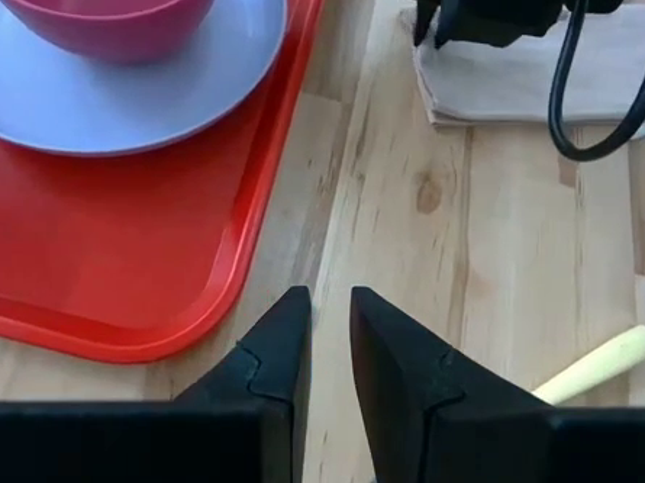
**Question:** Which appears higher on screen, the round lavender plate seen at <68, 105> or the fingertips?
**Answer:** The round lavender plate seen at <68, 105> is higher in the photo.

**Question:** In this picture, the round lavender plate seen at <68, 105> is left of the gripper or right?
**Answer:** Easy: left.

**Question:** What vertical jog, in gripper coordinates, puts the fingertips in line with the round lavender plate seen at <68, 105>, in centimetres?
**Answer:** Go 2.8 centimetres up.

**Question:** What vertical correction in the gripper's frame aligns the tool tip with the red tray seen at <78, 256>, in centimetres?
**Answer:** Go 5.6 centimetres down.

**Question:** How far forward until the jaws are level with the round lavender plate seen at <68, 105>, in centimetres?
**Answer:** 22.8 centimetres in the pointing direction.

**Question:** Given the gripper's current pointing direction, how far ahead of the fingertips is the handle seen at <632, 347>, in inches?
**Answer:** That'd be 6.1 inches.

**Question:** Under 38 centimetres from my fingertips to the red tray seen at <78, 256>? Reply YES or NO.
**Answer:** YES

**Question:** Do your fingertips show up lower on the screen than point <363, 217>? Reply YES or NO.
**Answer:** YES.

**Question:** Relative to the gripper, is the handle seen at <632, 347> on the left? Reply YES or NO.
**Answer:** NO

